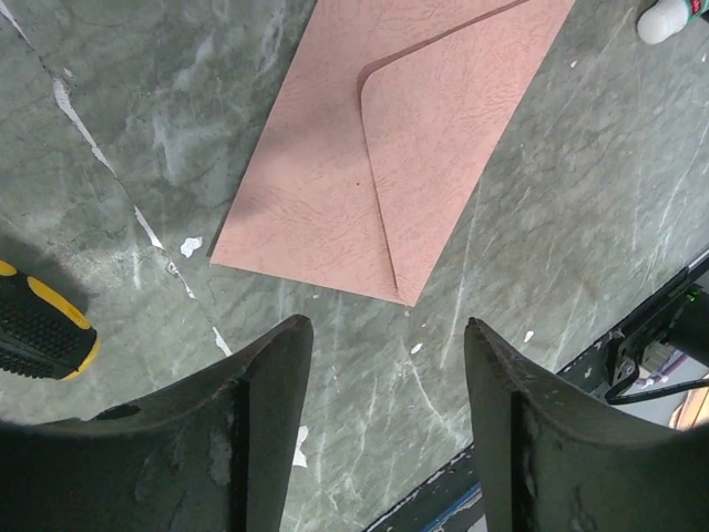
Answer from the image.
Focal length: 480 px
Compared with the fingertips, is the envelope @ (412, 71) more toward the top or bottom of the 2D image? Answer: top
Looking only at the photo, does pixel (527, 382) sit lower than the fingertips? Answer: yes
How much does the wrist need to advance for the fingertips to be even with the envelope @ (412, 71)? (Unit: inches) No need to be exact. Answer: 4
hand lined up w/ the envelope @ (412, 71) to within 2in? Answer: yes
